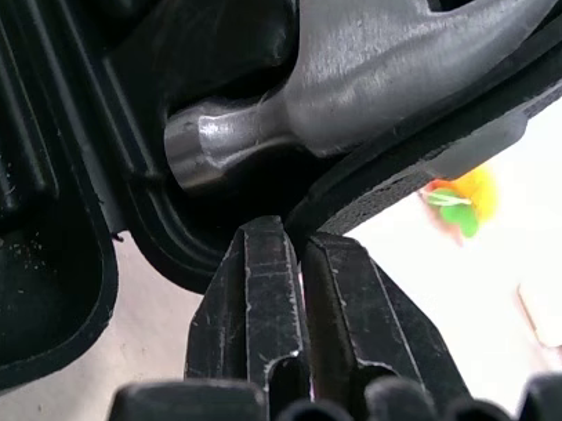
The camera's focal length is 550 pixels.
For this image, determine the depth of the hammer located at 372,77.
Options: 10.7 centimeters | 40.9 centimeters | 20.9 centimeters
10.7 centimeters
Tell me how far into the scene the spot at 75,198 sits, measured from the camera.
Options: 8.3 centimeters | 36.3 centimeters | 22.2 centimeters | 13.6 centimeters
13.6 centimeters
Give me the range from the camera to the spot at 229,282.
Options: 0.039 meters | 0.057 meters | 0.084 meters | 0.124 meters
0.084 meters
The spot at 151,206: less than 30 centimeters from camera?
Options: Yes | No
Yes
